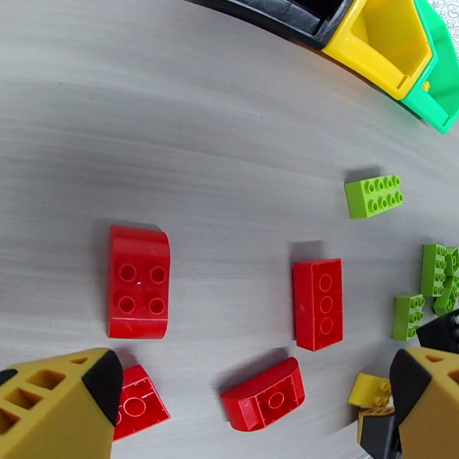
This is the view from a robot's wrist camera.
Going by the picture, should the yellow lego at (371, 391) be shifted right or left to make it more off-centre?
Right
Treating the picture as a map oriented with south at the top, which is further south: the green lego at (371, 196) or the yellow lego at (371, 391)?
The green lego
